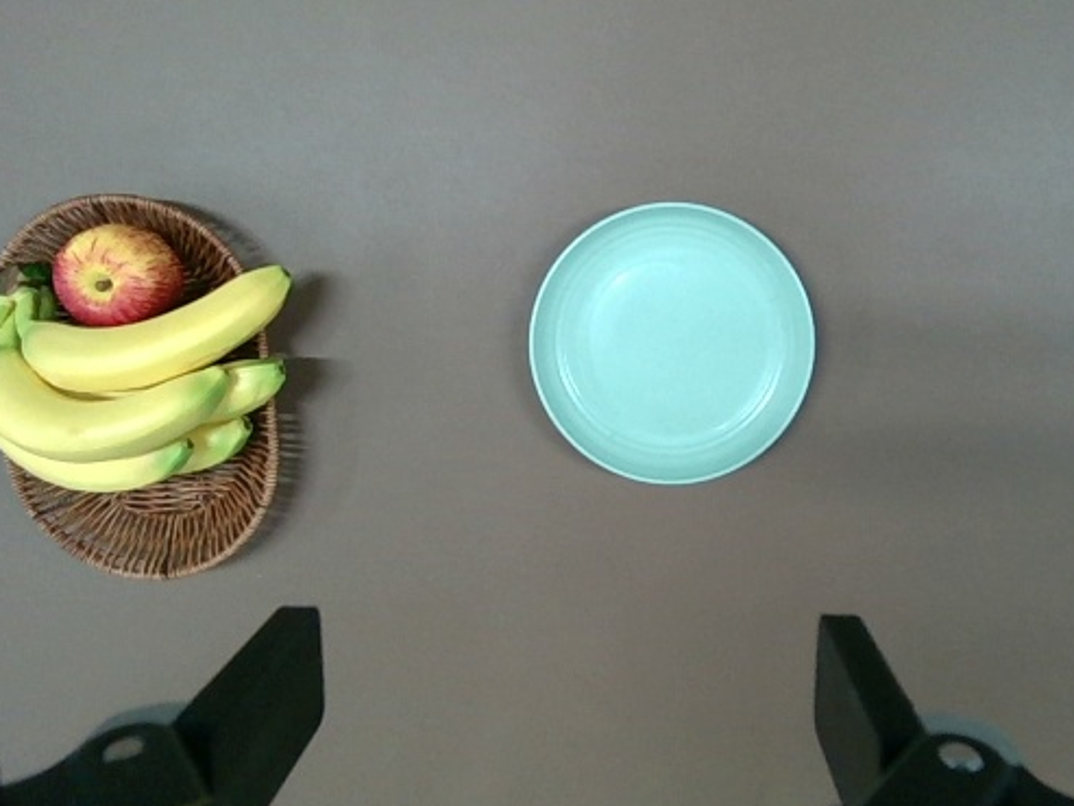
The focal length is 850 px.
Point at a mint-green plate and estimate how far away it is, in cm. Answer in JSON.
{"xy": [672, 323], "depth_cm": 60.8}
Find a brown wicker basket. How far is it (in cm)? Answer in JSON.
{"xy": [177, 528], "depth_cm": 63.5}
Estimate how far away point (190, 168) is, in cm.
60.8
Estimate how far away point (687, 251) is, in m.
0.599
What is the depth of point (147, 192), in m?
0.611
